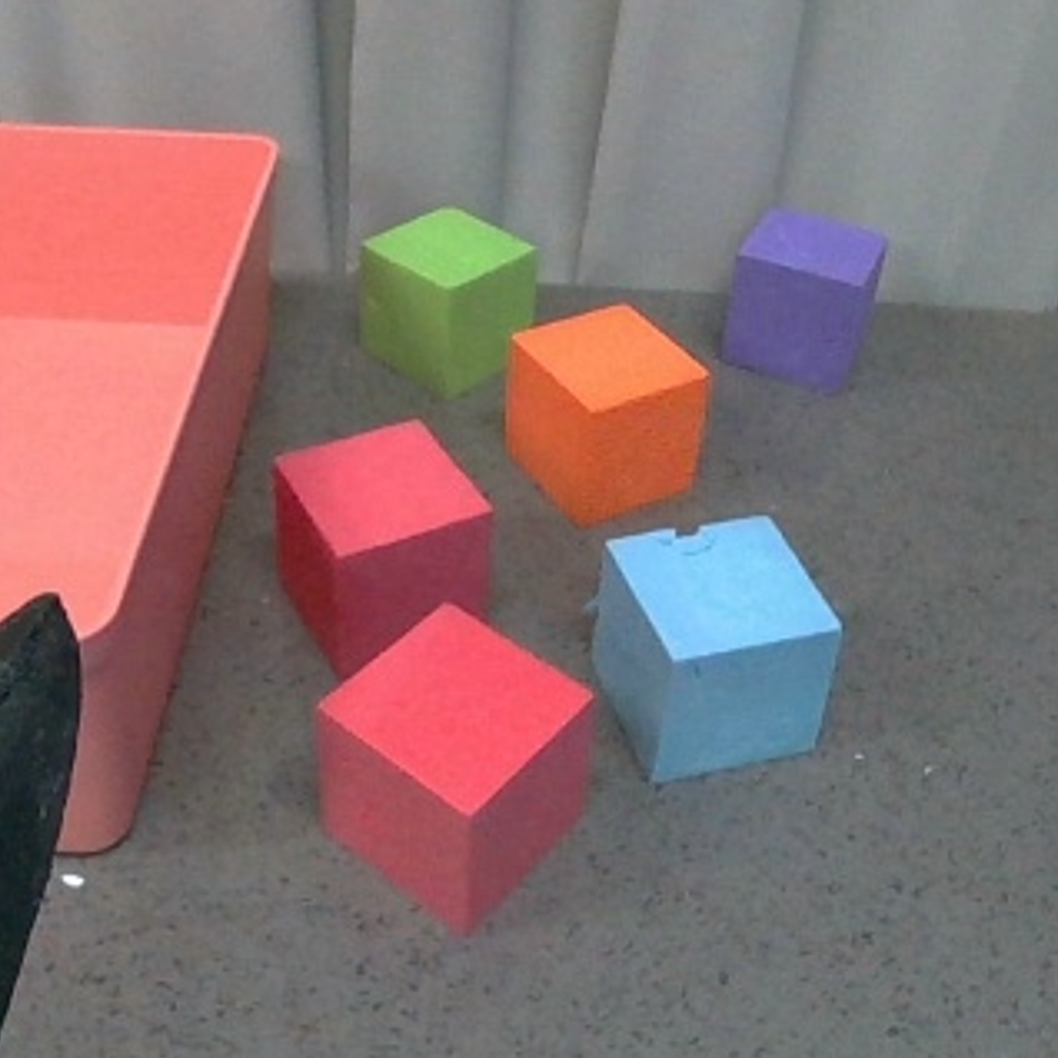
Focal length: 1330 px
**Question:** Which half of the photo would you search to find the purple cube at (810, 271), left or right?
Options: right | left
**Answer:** right

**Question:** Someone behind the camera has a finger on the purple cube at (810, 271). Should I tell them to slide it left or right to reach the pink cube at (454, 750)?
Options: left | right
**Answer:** left

